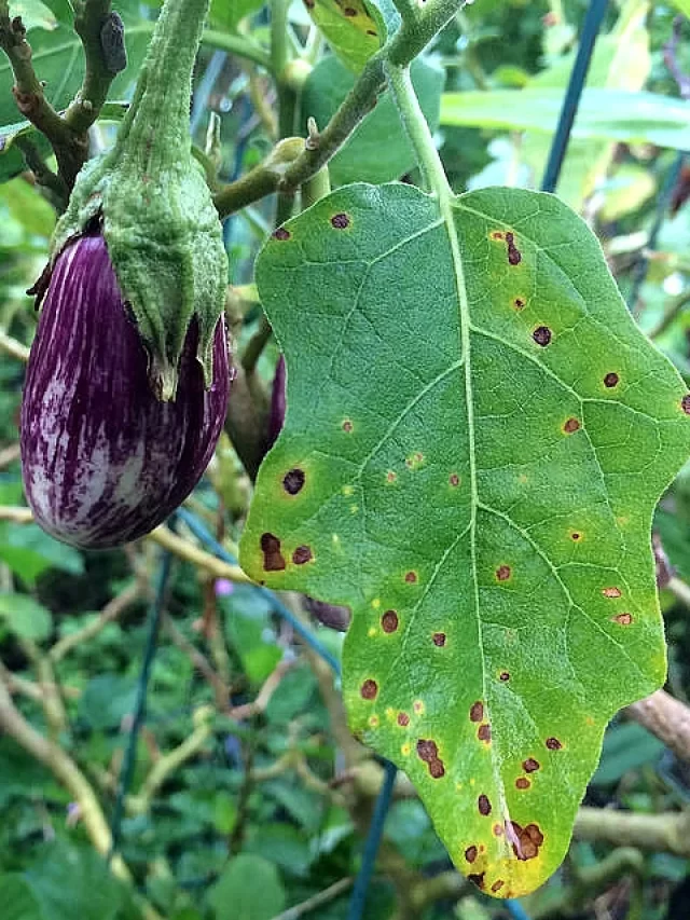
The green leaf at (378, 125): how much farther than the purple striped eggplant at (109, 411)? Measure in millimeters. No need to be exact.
The offset in depth of the green leaf at (378, 125) relative to the purple striped eggplant at (109, 411) is 137 mm.
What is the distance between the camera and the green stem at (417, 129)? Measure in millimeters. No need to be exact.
Along the camera's viewing axis, the green stem at (417, 129) is 447 mm out.
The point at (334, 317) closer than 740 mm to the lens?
yes
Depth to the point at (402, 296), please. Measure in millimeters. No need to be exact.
The z-distance from the camera to the point at (402, 296) is 443 mm.
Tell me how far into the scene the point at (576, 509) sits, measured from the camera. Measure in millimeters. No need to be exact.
From the lens, the point at (576, 509) is about 435 mm away.
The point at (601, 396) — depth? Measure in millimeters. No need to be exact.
In this image, the depth of the point at (601, 396) is roughly 436 mm.
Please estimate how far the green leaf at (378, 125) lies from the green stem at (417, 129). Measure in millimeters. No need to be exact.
From the green leaf at (378, 125) to the green stem at (417, 129) it is 114 mm.
